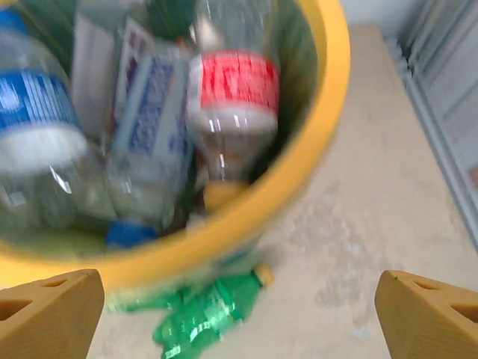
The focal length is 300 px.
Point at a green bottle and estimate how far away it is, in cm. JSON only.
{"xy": [213, 312], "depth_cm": 33.6}
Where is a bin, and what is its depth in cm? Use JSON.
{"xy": [314, 40], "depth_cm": 18.1}
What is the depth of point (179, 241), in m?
0.13
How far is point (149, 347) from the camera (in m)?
0.38
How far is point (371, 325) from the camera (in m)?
0.37
